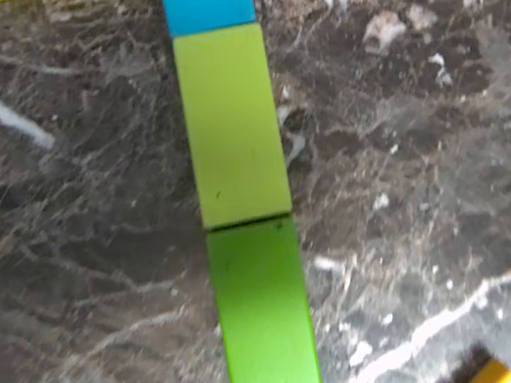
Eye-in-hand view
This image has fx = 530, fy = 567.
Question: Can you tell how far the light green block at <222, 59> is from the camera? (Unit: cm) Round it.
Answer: Around 18 centimetres.

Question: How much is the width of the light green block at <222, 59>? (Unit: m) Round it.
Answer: Somewhere near 0.03 metres.

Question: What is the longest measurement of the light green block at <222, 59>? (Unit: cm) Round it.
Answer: It comes to about 6 centimetres.

